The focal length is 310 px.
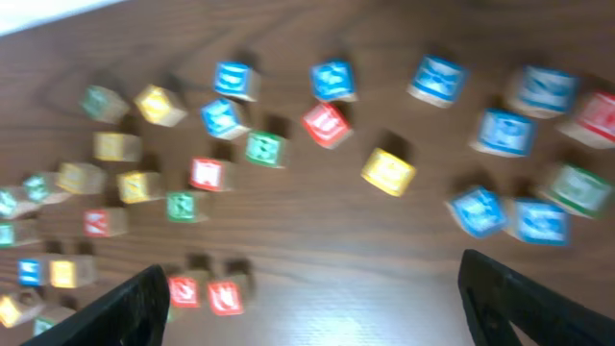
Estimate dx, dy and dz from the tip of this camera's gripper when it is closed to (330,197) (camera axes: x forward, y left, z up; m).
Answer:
(0.223, -0.026, 0.008)

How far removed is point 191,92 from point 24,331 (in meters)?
0.402

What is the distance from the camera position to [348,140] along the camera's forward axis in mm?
313

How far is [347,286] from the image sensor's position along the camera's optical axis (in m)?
0.313

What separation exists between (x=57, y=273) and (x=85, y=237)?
0.157 feet

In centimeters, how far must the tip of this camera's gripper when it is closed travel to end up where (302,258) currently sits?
23.6

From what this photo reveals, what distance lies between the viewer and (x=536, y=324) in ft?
0.214

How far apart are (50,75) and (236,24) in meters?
0.274

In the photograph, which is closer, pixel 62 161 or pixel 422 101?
pixel 422 101

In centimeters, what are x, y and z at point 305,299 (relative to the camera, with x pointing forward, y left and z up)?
(32.4, -0.1, -13.3)

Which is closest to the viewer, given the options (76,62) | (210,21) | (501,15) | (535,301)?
(535,301)

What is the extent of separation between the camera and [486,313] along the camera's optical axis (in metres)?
0.084

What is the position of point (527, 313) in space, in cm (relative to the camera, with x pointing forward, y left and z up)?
(6.8, -4.9, -3.1)

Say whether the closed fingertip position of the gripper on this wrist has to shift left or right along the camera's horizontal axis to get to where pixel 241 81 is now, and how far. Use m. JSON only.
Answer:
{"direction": "left", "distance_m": 0.062}

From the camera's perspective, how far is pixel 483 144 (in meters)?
0.258

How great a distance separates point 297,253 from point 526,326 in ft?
0.880

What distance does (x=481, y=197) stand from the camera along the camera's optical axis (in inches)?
10.06

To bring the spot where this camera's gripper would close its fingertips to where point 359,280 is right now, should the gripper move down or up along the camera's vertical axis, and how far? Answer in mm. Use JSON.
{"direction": "down", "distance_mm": 73}

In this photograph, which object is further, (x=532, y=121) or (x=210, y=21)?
(x=210, y=21)

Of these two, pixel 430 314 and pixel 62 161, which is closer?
pixel 430 314

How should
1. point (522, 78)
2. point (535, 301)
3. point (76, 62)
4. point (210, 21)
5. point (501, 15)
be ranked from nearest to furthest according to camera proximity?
point (535, 301) → point (522, 78) → point (501, 15) → point (210, 21) → point (76, 62)

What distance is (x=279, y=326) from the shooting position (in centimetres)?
33.1

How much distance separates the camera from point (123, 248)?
0.381 m

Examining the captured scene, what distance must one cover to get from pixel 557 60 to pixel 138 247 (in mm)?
474

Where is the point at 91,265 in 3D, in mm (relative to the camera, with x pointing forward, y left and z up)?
(387, 266, -118)

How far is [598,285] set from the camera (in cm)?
26.1

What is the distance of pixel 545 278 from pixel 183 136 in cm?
38.6
